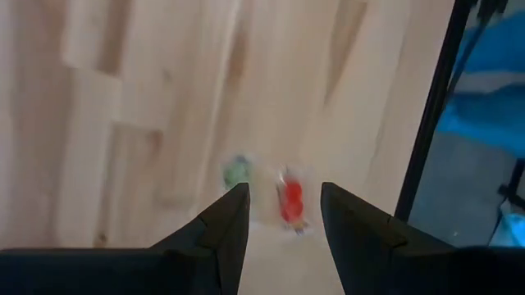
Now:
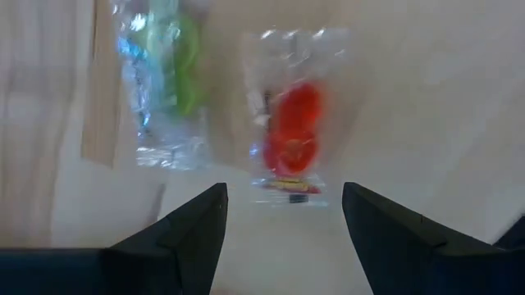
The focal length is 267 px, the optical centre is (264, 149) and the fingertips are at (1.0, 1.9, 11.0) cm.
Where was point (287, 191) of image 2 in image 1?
[292, 227]
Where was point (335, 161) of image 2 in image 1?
[312, 213]
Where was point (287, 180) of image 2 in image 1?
[292, 222]
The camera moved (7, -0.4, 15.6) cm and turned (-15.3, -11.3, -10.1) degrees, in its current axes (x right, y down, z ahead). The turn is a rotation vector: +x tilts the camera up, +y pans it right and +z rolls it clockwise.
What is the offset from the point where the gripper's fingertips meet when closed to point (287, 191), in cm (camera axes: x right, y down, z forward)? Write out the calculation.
Same point in image 1: (292, 227)
Lens distortion: small
With the camera's turn undone = (292, 227) rotated by (15.3, 11.3, 10.1) degrees = (337, 163)
Disparity in x = 337 - 287 = 50 px
Pixels from centre = 337 - 264 = 73 px
Depth = (focal length * move right - pixels from centre * move ahead) / disparity = (267 * 7 - 73 * 15.6) / 50 = (1869 - 1138.8) / 50 = 730.2 / 50 = 14.6 cm
Right of the camera = (x - centre x) * depth / focal length = (287 - 264) * 14.6 / 267 = 1.3 cm
Down from the camera = (y - centre y) * depth / focal length = (191 - 149) * 14.6 / 267 = 2.3 cm
Offset = (right, down, depth) - fingertips = (1.3, 2.3, 14.6) - (1.0, 1.9, 11.0) = (0.3, 0.4, 3.6) cm
Between the fingers? no
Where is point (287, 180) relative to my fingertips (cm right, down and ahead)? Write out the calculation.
Same point in image 1: (292, 222)
Lens distortion: small
With the camera's turn undone = (292, 222) rotated by (15.3, 11.3, 10.1) degrees = (338, 159)
Disparity in x = 338 - 287 = 51 px
Pixels from centre = 338 - 264 = 74 px
Depth = (focal length * move right - pixels from centre * move ahead) / disparity = (267 * 7 - 74 * 15.6) / 51 = (1869 - 1154.4) / 51 = 714.6 / 51 = 14.0 cm
Right of the camera = (x - centre x) * depth / focal length = (287 - 264) * 14.0 / 267 = 1.2 cm
Down from the camera = (y - centre y) * depth / focal length = (180 - 149) * 14.0 / 267 = 1.6 cm
Offset = (right, down, depth) - fingertips = (1.2, 1.6, 14.0) - (1.0, 1.9, 11.0) = (0.2, -0.3, 3.0) cm
Between the fingers? no
